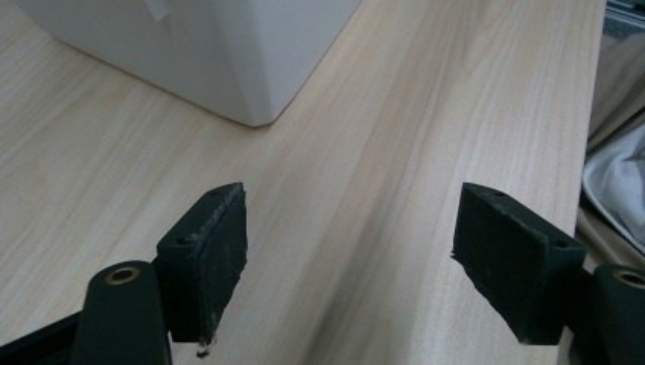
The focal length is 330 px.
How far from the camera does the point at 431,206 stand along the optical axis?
159mm

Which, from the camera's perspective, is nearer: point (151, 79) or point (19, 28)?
point (151, 79)

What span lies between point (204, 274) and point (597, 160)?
32.1 cm

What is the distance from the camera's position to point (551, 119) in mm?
179

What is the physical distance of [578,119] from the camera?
0.585ft

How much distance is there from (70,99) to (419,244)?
20.1 cm

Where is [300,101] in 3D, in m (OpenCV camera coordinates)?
(-0.011, -0.045, 0.182)

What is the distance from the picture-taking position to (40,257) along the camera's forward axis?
0.148m

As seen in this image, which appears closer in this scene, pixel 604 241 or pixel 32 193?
pixel 32 193

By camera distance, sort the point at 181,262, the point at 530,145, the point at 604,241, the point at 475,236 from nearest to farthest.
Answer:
the point at 181,262 → the point at 475,236 → the point at 530,145 → the point at 604,241

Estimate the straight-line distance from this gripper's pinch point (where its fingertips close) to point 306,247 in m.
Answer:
0.048

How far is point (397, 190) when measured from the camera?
16.2 cm

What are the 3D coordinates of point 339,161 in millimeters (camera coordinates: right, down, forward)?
(10, -10, 168)

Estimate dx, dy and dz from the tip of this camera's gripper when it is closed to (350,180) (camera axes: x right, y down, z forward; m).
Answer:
(0.004, -0.008, 0.052)

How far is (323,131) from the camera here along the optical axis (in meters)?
0.175

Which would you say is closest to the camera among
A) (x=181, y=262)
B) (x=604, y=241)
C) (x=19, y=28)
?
(x=181, y=262)

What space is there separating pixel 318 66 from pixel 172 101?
85mm

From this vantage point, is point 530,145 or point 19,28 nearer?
point 530,145

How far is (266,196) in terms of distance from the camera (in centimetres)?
16.0

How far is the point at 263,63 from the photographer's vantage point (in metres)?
0.131

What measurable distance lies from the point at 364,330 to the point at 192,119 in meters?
0.136

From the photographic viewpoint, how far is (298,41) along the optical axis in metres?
0.149

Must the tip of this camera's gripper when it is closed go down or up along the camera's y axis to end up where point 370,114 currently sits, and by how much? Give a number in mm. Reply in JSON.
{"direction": "up", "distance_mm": 43}

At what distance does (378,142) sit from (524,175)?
75 millimetres

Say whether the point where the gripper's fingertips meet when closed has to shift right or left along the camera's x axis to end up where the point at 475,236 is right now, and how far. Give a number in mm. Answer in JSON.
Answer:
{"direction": "right", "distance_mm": 32}

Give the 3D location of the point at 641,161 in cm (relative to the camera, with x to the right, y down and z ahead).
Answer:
(24.7, -1.6, 25.2)

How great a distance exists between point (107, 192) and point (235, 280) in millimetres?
112
